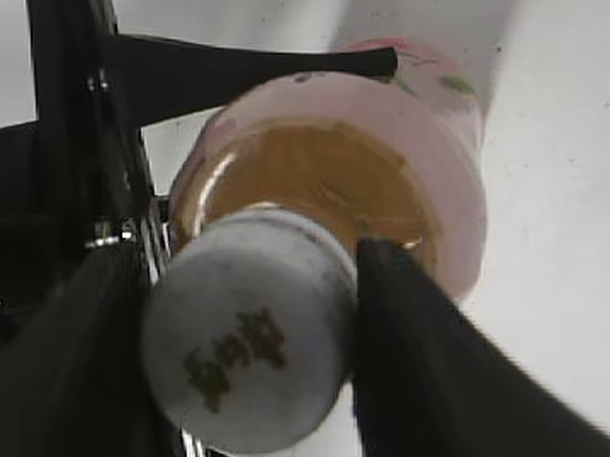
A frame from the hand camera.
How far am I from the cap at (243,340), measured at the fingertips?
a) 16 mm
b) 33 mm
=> a
